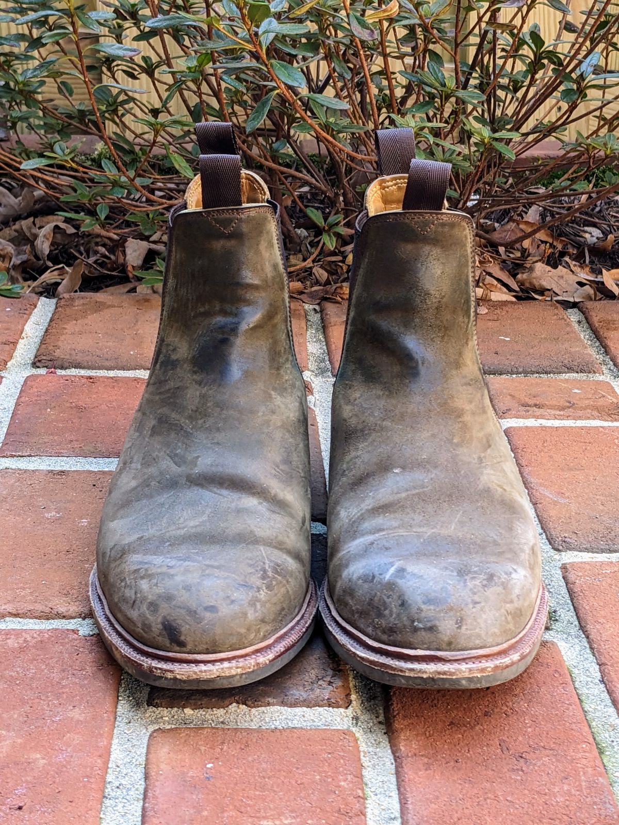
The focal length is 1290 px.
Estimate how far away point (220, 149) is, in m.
0.64
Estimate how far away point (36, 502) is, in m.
0.69
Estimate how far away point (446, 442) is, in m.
0.63
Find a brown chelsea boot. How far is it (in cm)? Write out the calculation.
Pixel: (214, 457)
Edge pixels: (197, 684), (230, 127)
Size in pixels = √((230 − 197)² + (684 − 127)²) = 558 px
Real size ≈ 27.0 cm
Depth = focal length × real size ÷ size in pixels = 1290 × 27.0 ÷ 558 = 62.4 cm
